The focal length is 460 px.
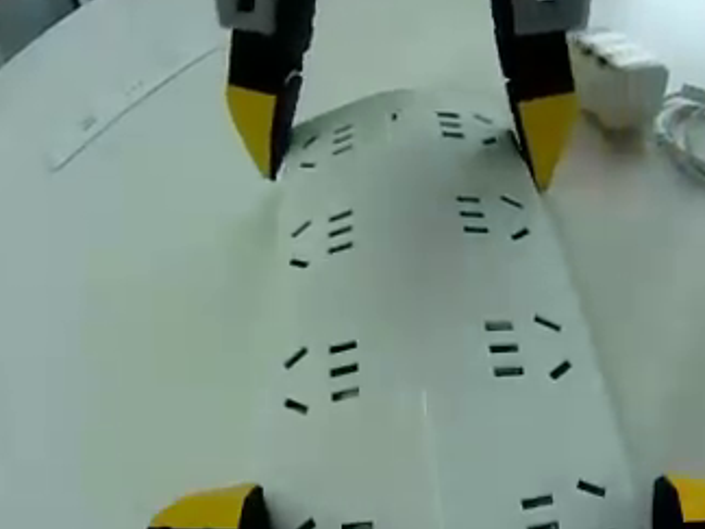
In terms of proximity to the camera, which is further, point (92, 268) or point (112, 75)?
point (112, 75)

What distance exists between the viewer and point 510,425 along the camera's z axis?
0.310 ft

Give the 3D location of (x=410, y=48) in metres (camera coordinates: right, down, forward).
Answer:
(0.031, -0.135, 0.265)

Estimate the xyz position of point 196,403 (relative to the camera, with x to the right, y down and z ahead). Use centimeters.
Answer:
(-5.6, 4.7, 14.8)

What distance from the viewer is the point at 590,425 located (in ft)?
0.301

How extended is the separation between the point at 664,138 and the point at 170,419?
24.4cm

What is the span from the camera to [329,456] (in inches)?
3.96

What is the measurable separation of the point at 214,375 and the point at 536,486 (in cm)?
11.2

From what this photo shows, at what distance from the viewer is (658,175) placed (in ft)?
0.559

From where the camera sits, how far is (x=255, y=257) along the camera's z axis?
0.596ft

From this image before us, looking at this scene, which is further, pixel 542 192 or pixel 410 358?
pixel 542 192

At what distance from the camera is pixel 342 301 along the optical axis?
0.413 ft

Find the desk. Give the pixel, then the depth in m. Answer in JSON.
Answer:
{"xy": [59, 294], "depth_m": 0.195}

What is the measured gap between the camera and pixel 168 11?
430mm

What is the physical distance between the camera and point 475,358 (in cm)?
10.8

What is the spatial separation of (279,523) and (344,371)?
0.041 metres

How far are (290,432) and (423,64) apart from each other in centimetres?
22.0

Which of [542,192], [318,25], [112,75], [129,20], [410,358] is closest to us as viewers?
[410,358]
